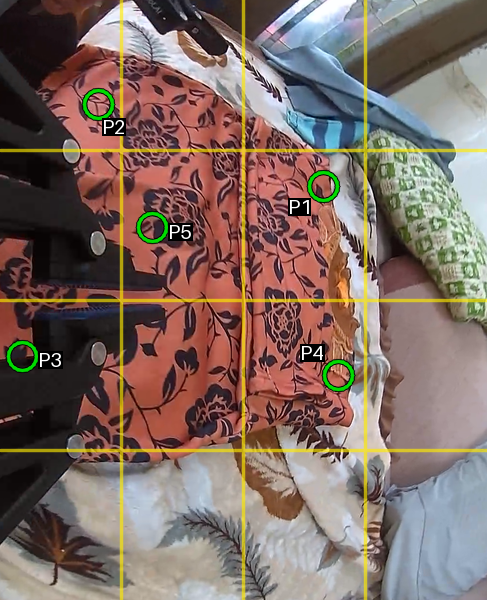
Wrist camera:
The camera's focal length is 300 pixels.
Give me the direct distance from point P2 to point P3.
27.8 cm
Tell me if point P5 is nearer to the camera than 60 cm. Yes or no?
yes
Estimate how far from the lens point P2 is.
25.6 cm
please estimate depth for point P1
47.3 cm
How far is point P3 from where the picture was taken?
17.1 cm
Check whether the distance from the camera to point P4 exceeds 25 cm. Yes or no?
yes
